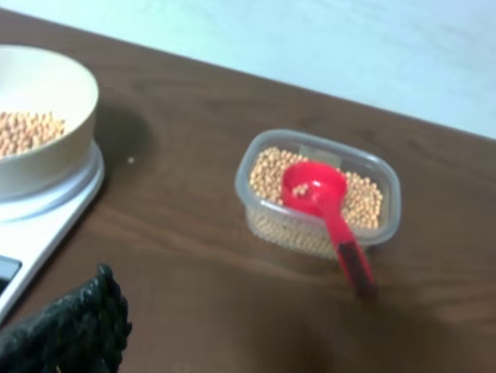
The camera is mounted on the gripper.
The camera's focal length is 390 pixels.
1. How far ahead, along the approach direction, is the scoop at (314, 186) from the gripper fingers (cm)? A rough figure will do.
28 cm.
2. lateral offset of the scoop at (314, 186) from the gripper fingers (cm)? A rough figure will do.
1 cm right.
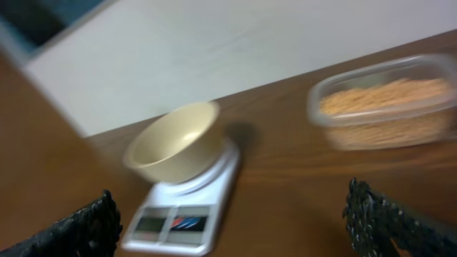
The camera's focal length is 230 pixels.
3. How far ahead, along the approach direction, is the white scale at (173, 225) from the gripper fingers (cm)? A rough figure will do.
17 cm.
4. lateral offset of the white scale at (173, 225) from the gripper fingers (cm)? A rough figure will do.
8 cm left.
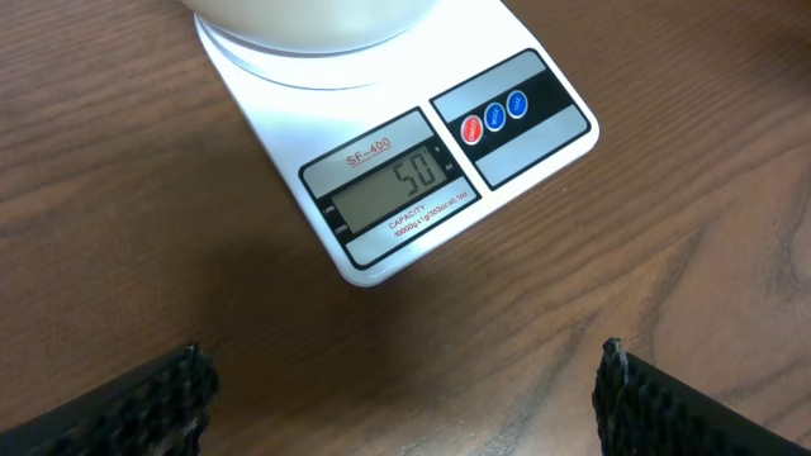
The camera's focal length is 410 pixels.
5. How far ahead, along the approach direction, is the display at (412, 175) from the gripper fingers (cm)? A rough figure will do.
11 cm.
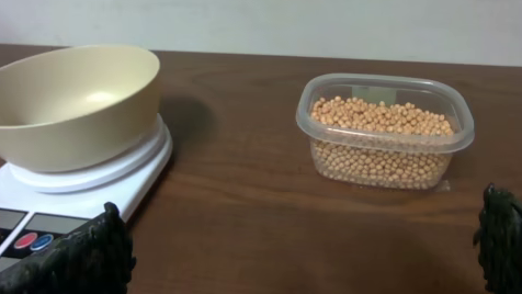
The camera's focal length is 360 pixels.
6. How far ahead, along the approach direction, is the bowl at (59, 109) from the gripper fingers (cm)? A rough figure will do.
28 cm.
